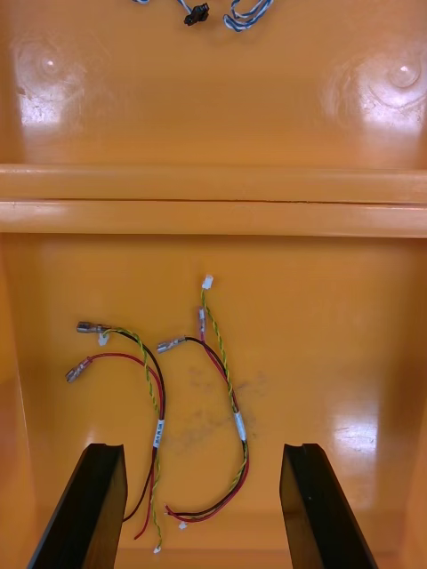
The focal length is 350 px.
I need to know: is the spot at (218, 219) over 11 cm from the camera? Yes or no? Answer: yes
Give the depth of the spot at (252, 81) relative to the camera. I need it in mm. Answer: 204 mm
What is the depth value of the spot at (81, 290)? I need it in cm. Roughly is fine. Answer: 23 cm
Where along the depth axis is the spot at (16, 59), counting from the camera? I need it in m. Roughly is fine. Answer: 0.20 m
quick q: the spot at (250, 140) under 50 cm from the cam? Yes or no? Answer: yes
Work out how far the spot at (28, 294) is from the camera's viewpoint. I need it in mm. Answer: 236 mm
